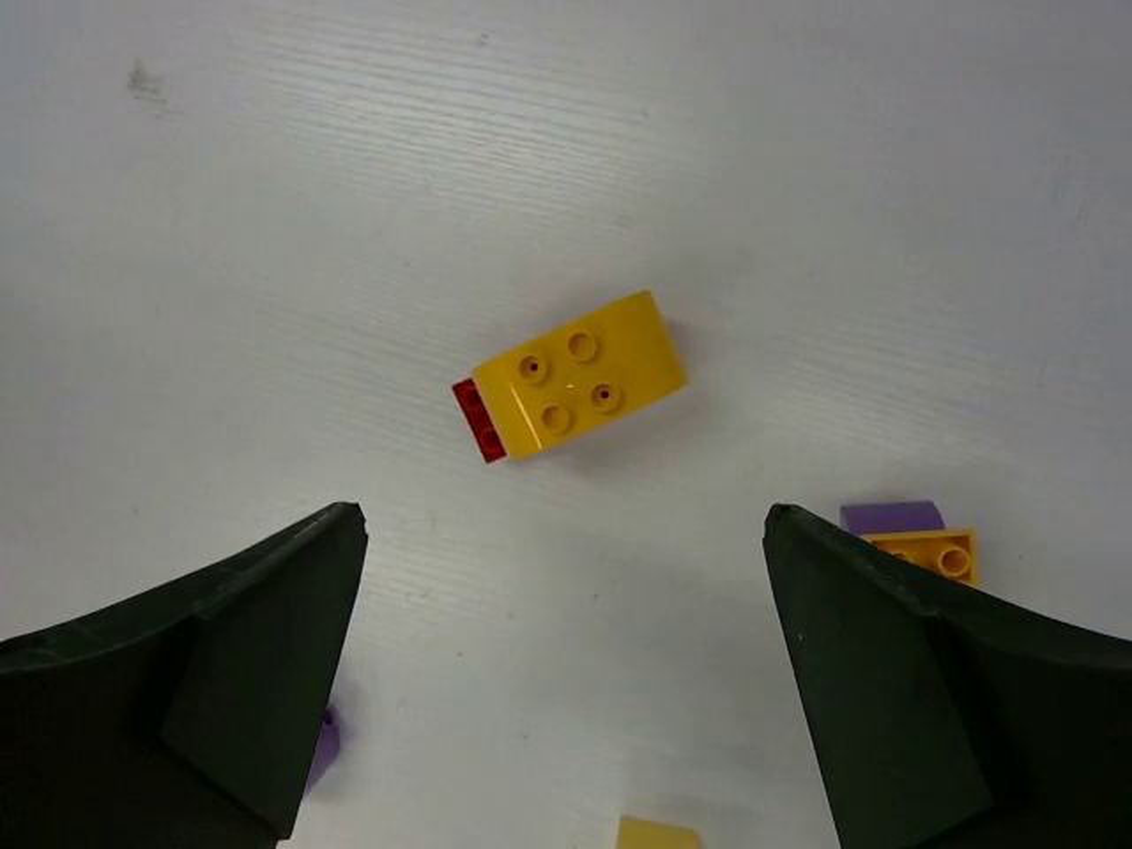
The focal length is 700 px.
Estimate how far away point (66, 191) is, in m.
0.287
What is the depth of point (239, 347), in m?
0.282
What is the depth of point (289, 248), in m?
0.273
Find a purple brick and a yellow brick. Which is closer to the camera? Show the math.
Purple brick: at (906, 517), depth ≈ 24.0 cm
Yellow brick: at (607, 363), depth ≈ 20.1 cm
Comparison: 20.1 < 24.0
Answer: yellow brick
